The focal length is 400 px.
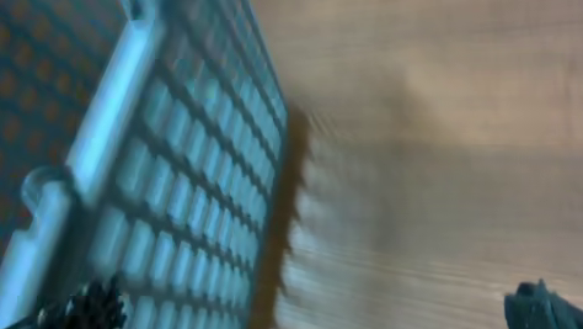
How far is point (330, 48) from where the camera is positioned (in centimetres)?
50.6

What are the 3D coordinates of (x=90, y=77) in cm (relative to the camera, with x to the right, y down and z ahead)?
(-23.3, -10.1, 47.4)

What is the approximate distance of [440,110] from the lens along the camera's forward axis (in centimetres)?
42.1

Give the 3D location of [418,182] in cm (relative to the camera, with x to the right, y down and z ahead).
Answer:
(12.8, 1.9, 39.5)

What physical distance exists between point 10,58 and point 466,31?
1.563ft

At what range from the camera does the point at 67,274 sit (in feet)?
0.508

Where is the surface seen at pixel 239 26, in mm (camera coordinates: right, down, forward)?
(-39, -104, 302)

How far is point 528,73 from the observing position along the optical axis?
0.406 meters

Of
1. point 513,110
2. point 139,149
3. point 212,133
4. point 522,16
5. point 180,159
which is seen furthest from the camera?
point 522,16

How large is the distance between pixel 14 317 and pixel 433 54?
445 mm

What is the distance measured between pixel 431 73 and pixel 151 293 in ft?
1.205

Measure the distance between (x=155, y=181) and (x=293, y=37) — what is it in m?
0.372

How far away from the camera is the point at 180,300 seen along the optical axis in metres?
0.251

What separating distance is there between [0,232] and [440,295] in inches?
16.56

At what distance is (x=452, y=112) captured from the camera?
415 millimetres

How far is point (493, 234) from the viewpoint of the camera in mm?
353

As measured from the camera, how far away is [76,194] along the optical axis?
0.155 meters

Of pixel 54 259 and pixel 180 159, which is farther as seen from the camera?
pixel 180 159

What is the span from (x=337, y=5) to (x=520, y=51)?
23.8 centimetres

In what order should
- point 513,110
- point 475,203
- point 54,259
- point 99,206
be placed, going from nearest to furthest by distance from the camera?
point 54,259 → point 99,206 → point 475,203 → point 513,110

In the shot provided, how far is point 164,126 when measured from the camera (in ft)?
0.724

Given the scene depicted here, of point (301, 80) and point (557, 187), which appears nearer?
point (557, 187)

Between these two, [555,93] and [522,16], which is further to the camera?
[522,16]
